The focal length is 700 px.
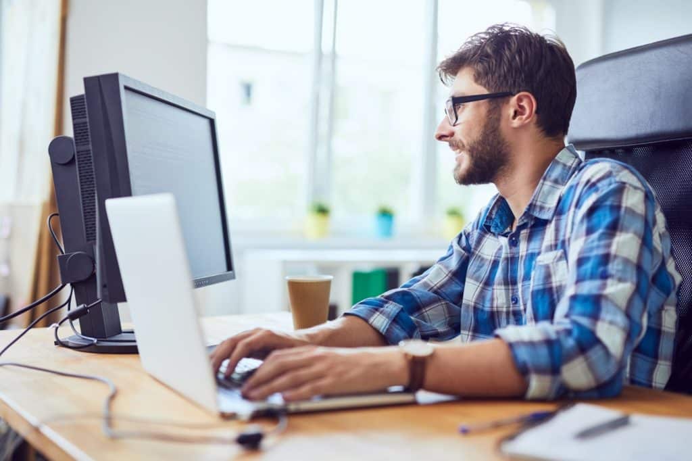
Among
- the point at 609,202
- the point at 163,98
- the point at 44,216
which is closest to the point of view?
the point at 609,202

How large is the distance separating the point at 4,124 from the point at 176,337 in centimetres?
254

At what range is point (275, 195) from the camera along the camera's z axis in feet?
13.0

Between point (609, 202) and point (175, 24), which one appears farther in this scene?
point (175, 24)

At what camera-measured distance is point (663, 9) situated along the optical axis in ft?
13.4

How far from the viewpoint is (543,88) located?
53.7 inches

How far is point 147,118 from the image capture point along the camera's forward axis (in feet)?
3.75

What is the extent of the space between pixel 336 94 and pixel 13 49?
1.72 meters

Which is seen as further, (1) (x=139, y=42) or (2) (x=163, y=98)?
(1) (x=139, y=42)

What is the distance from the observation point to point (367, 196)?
4219mm

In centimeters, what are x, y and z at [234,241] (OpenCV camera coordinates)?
(-58, 6, 367)

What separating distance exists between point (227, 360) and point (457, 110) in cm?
68

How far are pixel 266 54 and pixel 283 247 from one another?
1.06 metres

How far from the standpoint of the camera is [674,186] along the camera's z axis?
1312mm

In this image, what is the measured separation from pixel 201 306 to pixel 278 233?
0.68 m

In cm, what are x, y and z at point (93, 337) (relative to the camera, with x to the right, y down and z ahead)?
(-45, 19, 126)

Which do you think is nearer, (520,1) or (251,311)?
(251,311)

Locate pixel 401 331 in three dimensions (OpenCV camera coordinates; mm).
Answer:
(101, 183, 1271)

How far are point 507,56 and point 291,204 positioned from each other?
2.75 metres

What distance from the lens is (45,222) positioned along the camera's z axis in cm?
294

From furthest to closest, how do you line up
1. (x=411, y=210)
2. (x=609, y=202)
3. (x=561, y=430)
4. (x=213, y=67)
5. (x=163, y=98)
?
(x=411, y=210) → (x=213, y=67) → (x=163, y=98) → (x=609, y=202) → (x=561, y=430)

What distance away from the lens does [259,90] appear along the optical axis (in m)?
3.86

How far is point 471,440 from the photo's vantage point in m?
0.73
